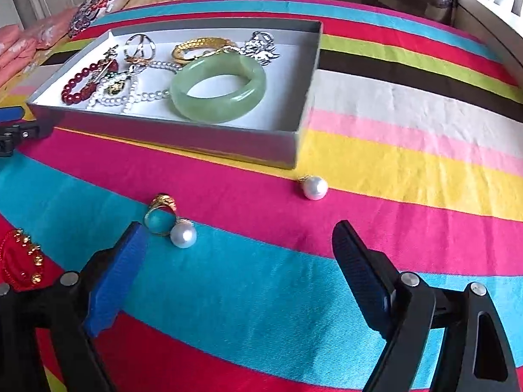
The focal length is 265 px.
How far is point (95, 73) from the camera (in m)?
0.263
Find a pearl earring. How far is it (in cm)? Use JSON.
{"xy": [183, 235], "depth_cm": 13.1}
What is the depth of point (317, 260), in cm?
12.4
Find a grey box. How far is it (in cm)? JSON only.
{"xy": [293, 147], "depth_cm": 14.5}
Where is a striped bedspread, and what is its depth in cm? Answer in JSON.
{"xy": [387, 182], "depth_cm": 14.8}
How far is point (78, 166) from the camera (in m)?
0.189
